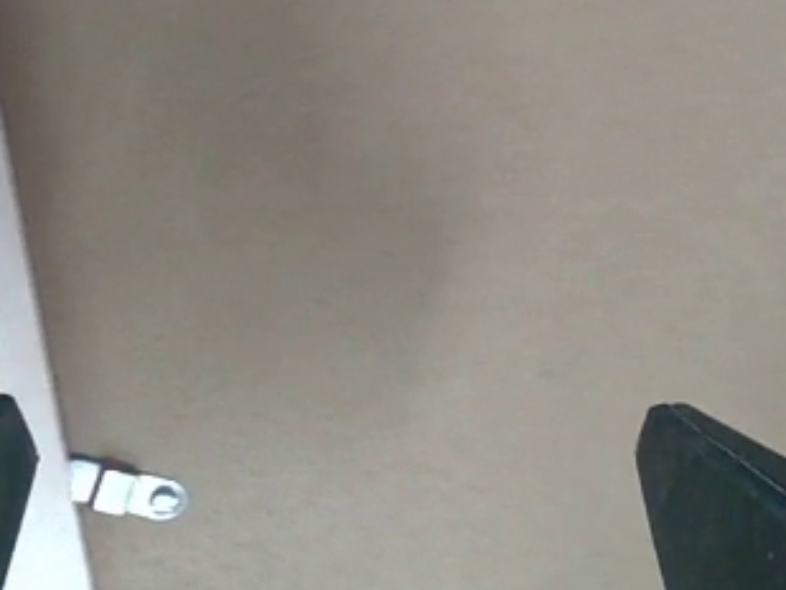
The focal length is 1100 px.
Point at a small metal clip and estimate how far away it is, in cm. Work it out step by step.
Position in the image: (131, 492)
Endpoints: (69, 481), (187, 502)
Apparent size = sqrt((187 - 69)^2 + (502 - 481)^2) = 120 px
Actual size: about 2.2 cm
Depth = focal length * actual size / apparent size = 1100 * 2.2 / 120 = 20.2 cm
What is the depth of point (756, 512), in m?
0.11
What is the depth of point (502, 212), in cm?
21.2
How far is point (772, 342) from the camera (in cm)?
23.6
